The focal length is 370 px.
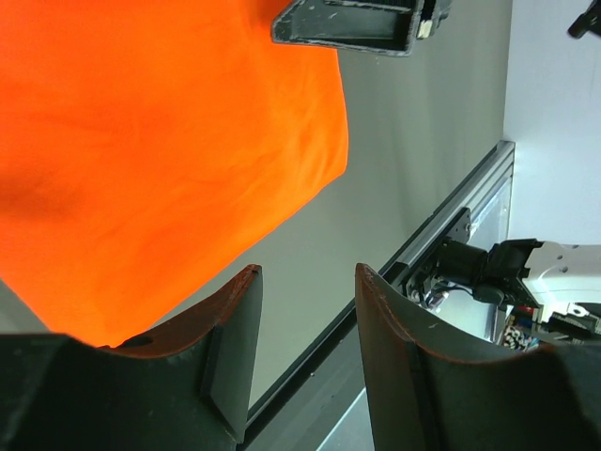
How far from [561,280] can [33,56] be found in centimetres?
50.1

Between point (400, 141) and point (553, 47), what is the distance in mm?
368

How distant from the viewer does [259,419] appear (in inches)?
14.69

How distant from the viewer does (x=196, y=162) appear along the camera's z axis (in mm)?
223

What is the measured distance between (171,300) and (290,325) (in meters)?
0.159

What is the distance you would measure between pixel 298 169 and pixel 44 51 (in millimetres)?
167

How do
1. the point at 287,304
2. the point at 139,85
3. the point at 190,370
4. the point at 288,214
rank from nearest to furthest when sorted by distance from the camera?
1. the point at 190,370
2. the point at 139,85
3. the point at 288,214
4. the point at 287,304

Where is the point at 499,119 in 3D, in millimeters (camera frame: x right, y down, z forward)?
(332, -182, 623)

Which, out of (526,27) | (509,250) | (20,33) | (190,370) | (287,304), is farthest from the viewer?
(526,27)

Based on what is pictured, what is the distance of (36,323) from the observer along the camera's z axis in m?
0.203

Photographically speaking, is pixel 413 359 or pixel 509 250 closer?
pixel 413 359

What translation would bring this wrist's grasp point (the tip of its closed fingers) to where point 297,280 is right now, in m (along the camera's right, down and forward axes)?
(-0.009, 0.033, 0.205)

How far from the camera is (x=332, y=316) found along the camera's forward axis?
1.368 ft

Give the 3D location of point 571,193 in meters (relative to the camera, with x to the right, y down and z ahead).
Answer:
(0.504, -0.063, 0.687)

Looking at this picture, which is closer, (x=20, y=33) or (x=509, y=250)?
(x=20, y=33)

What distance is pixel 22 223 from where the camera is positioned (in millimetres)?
172

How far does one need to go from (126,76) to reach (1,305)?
0.136m

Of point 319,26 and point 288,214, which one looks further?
point 288,214

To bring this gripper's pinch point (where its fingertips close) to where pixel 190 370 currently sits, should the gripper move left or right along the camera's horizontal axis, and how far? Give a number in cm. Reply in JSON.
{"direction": "left", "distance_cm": 2.1}

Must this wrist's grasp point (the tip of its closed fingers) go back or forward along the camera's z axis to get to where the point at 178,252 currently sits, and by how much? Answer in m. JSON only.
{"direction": "forward", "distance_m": 0.079}

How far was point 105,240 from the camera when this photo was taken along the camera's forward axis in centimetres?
19.9

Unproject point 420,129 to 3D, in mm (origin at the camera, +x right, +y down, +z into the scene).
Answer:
(139, -117, 443)

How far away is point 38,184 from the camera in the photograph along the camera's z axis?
0.173 meters

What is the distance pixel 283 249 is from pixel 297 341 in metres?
0.112

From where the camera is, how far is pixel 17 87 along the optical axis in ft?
0.524

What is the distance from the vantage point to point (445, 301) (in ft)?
2.116

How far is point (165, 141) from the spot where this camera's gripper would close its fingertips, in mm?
120
